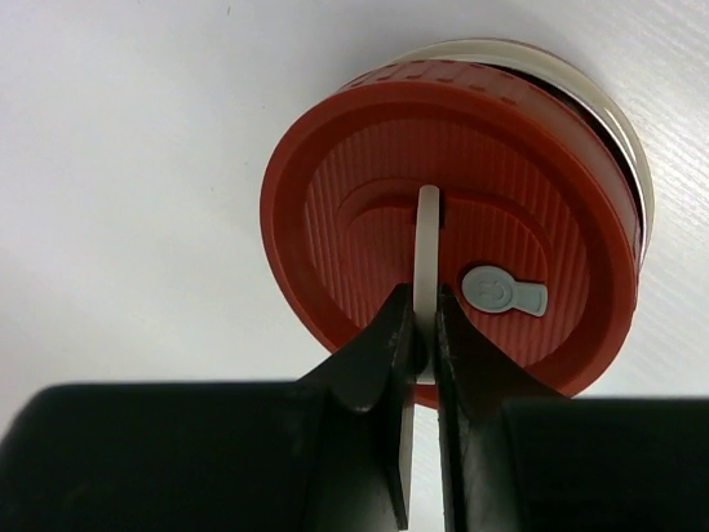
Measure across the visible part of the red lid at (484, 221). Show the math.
Physical size ≈ 10.2 cm
Opposite edges: (264, 180), (638, 251)
Apparent size = sqrt((638 - 264)^2 + (251 - 180)^2) = 381 px
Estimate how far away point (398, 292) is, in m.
0.13
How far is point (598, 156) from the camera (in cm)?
12.4
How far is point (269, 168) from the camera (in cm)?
14.1
